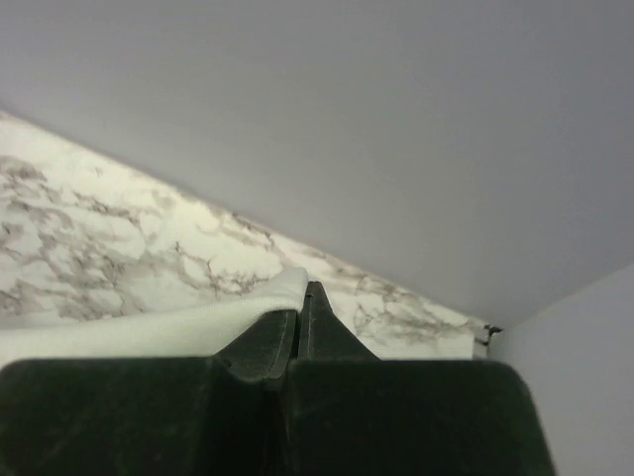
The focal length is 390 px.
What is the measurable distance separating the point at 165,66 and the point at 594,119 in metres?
0.434

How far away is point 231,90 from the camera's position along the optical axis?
0.433 metres

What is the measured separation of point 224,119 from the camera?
0.469 meters

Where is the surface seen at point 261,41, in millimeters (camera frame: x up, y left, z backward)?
(193, 57, -376)

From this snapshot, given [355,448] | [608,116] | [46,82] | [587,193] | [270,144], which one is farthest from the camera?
[46,82]

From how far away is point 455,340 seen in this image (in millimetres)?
581

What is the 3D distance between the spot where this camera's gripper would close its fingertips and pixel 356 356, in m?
0.072

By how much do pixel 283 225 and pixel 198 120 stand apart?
0.193m

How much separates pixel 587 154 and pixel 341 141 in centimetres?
24.1

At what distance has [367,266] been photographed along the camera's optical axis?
60.2 centimetres

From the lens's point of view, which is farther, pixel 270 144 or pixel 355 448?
pixel 270 144

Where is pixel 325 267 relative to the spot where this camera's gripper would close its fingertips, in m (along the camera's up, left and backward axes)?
(-0.021, -0.015, -0.442)

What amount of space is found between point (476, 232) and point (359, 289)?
0.627ft

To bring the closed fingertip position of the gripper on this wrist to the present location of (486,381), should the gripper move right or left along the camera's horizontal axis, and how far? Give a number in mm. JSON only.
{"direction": "right", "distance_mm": 20}

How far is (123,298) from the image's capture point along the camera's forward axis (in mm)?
487

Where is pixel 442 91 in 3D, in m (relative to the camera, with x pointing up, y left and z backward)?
(0.137, -0.113, -0.357)

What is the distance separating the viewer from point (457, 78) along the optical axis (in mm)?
344

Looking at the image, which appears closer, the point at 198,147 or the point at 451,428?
the point at 451,428

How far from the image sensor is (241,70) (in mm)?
409

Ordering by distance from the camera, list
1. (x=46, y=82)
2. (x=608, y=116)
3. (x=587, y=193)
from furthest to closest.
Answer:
1. (x=46, y=82)
2. (x=587, y=193)
3. (x=608, y=116)

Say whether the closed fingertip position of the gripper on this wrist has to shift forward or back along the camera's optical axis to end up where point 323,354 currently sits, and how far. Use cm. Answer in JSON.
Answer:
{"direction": "back", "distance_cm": 6.8}

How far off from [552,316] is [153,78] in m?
0.602

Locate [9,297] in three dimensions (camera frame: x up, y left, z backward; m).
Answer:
(-0.067, 0.366, -0.453)

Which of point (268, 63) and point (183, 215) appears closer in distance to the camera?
point (268, 63)

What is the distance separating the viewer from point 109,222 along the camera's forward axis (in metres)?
0.536

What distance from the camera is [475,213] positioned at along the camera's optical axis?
0.458 metres

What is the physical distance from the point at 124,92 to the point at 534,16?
455 mm
